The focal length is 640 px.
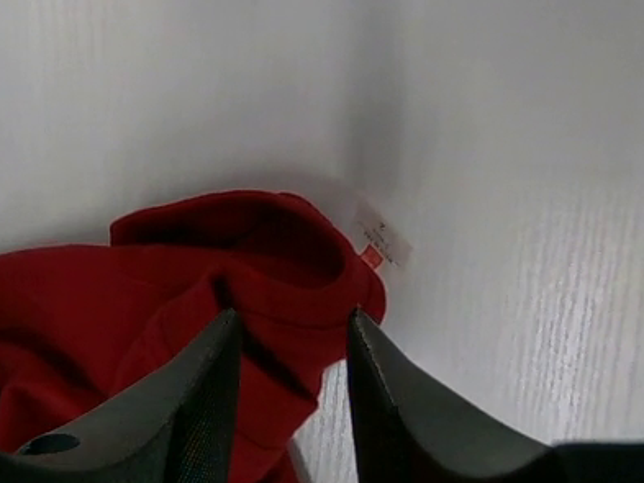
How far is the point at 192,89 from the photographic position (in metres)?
0.219

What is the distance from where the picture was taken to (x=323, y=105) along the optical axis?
21.2 centimetres

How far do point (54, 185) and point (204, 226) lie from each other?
0.239 ft

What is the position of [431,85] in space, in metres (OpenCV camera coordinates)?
(0.035, -0.049, 0.205)

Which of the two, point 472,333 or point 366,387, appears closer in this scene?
point 366,387

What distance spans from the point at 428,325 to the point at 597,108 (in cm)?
8.5

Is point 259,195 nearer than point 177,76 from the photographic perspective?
Yes

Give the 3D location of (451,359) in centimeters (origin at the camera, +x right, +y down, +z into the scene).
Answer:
(4.3, 3.9, 21.5)

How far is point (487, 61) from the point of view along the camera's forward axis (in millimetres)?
201

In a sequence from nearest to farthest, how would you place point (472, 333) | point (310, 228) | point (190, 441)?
point (190, 441) → point (310, 228) → point (472, 333)

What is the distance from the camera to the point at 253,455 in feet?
0.642

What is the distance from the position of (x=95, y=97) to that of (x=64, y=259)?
0.059 metres

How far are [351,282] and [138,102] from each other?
10.5cm

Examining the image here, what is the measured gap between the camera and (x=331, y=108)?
0.693 ft

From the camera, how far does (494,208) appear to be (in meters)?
0.206

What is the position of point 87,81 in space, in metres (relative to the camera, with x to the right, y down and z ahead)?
(-0.084, -0.057, 0.226)

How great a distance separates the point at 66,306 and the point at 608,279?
0.177 m

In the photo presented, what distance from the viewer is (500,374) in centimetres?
21.2

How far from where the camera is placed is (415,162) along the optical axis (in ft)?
0.684

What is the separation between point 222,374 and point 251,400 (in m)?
0.086

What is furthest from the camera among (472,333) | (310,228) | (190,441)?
(472,333)

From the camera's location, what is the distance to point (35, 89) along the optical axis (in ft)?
0.754

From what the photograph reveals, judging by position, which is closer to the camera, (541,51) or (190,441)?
(190,441)
